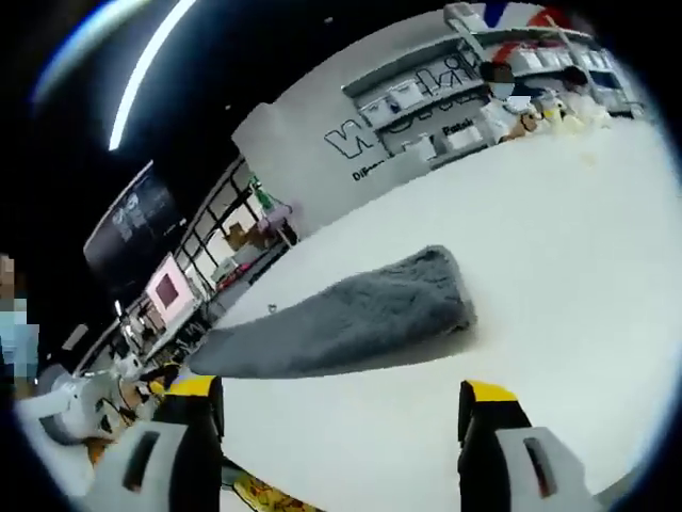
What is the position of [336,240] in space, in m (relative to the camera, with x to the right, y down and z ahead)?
(-0.024, -0.119, 0.802)

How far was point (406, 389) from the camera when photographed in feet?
0.52

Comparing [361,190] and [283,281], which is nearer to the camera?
[283,281]

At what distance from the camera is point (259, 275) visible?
2.62 metres

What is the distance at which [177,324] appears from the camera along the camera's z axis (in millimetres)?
682

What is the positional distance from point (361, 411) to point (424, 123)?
2.82m

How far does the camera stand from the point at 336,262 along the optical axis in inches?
22.34

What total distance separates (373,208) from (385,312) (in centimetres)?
80.0

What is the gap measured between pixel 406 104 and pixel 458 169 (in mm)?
1372

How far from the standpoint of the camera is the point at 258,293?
84.2 centimetres

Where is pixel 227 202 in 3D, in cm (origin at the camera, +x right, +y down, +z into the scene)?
(-233.3, -144.9, 396.4)

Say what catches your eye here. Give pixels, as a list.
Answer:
- bare tabletop (575,277)

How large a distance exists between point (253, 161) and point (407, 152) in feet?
7.53

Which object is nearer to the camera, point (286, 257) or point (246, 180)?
point (286, 257)

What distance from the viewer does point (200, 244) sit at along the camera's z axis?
4.73 m

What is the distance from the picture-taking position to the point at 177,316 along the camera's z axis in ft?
2.56

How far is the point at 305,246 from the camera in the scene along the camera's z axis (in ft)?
3.80

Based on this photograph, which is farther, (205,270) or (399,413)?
(205,270)
